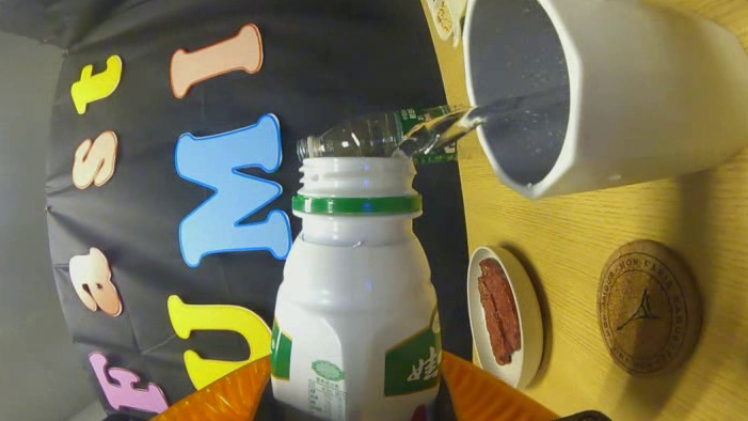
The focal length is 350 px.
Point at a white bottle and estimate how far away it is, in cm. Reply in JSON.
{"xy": [354, 327], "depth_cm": 9.1}
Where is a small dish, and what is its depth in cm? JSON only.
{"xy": [506, 316], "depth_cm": 35.3}
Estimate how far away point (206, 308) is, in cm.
76.3
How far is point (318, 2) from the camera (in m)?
0.69
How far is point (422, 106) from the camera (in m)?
0.70
